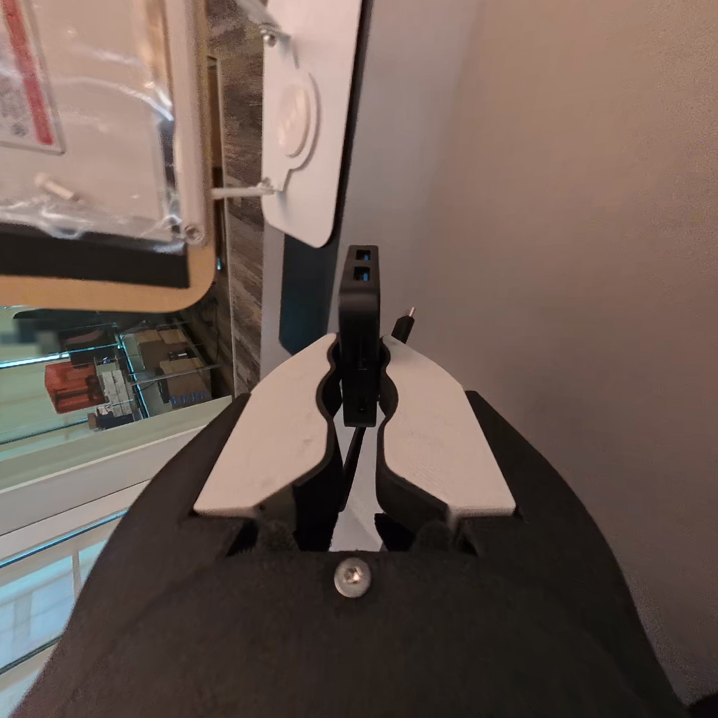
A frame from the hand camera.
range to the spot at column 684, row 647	17 centimeters.
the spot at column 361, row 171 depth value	28 centimeters.
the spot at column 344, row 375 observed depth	11 centimeters.
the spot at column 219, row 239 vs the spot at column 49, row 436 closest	The spot at column 219, row 239.
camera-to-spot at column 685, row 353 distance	15 centimeters.
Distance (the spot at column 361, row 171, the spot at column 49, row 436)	444 centimeters.
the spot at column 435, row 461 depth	7 centimeters.
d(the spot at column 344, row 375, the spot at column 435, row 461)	5 centimeters.
